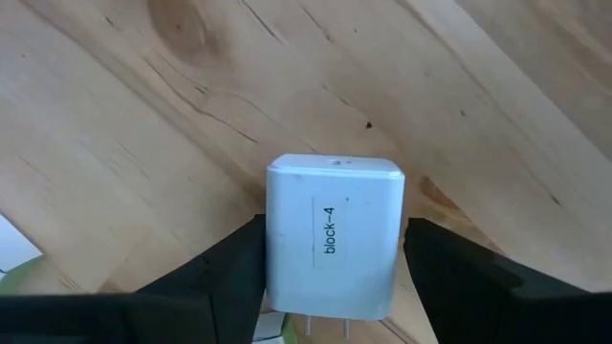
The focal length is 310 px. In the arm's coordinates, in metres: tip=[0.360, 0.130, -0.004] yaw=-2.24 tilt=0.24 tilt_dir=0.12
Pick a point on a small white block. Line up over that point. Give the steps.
Small white block: at (334, 238)
Where the gripper would land: (342, 224)
Error right in the picture ≈ -0.001 m
Error up in the picture ≈ 0.004 m
Picture right, in the arm's axes = (cos(yaw), sin(yaw)) = (cos(-2.24), sin(-2.24)) = (-0.620, -0.784)
Picture up, in the arm's axes = (-sin(yaw), cos(yaw)) = (0.784, -0.620)
Move = error right · picture right + error up · picture up = -0.001 · (-0.620, -0.784) + 0.004 · (0.784, -0.620) = (0.004, -0.002) m
Target = tip + move = (0.360, 0.130) + (0.004, -0.002) = (0.364, 0.128) m
Length of the move = √(0.004² + (-0.002)²) = 0.004 m
Lined up before moving (within 0.02 m)? 0.004 < 0.02, so yes
